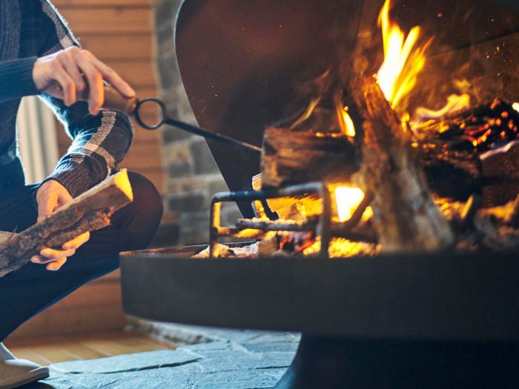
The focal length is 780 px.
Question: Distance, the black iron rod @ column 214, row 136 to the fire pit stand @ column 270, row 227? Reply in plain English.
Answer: Somewhere around 0.21 m.

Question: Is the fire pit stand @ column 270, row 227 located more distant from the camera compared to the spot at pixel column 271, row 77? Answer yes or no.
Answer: No.

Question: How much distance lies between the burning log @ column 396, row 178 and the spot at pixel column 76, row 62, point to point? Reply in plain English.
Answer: Roughly 0.59 m.

